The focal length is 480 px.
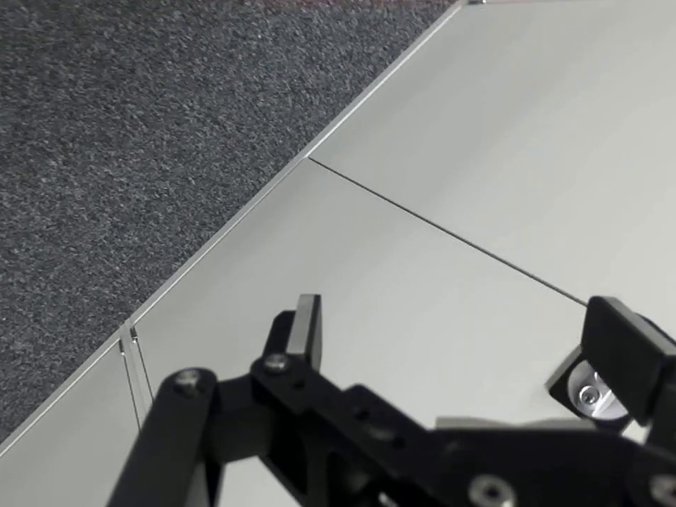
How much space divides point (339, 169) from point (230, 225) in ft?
1.13

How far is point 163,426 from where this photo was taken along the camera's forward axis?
9.5 centimetres

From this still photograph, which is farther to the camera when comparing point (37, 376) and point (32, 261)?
point (37, 376)

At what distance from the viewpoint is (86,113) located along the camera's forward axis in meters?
1.07

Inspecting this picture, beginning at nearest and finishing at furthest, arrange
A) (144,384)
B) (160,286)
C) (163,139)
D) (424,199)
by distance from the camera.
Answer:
(424,199)
(144,384)
(163,139)
(160,286)

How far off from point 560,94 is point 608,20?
0.682 feet

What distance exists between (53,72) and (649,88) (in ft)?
3.67

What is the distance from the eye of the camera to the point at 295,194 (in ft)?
3.94

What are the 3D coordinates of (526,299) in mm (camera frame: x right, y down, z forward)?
(258, 63, 651)

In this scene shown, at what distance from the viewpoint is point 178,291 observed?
123.4 centimetres

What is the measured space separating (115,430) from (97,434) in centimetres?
5.5

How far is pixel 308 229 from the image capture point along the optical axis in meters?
1.07

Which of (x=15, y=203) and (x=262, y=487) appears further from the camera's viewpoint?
(x=15, y=203)

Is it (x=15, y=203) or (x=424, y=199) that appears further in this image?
(x=15, y=203)

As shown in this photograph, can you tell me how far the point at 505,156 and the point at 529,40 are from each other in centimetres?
36.1

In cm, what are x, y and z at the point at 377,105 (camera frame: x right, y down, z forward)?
(10.3, -38.7, 125.2)

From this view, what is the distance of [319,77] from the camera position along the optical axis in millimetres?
1277

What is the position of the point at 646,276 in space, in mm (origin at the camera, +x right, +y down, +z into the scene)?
(379, 28, 579)

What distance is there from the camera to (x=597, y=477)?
0.08 m

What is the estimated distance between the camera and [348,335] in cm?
80.5

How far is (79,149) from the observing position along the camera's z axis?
108.9cm

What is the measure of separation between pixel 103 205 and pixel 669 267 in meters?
1.12

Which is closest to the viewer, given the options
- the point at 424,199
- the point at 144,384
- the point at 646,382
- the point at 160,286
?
the point at 646,382
